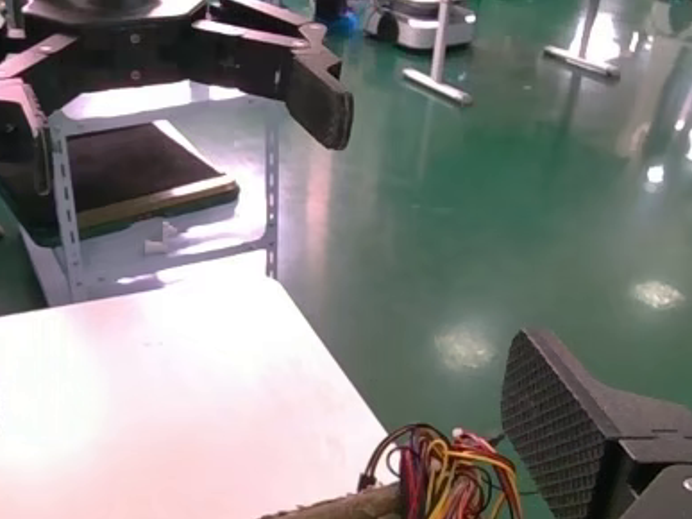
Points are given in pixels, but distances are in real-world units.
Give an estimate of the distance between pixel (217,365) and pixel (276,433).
144 millimeters
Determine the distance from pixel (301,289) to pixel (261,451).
1636 millimeters
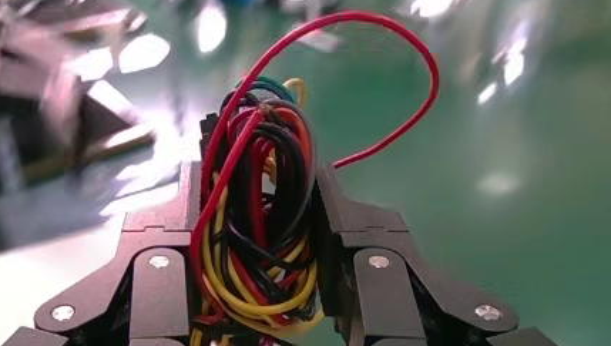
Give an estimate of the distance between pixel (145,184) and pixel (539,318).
1246 millimeters
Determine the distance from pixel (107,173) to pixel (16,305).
987 millimeters
